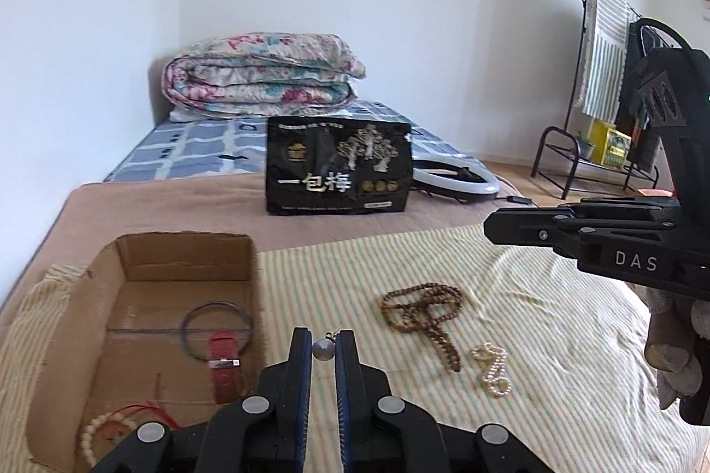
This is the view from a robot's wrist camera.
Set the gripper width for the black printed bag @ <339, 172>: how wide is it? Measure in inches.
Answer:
5.9
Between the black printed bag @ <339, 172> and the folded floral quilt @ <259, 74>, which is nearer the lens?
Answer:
black printed bag
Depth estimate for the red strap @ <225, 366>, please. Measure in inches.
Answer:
8.8
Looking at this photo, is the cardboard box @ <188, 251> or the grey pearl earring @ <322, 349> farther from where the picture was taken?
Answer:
cardboard box
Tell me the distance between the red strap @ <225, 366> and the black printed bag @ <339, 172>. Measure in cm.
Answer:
36.6
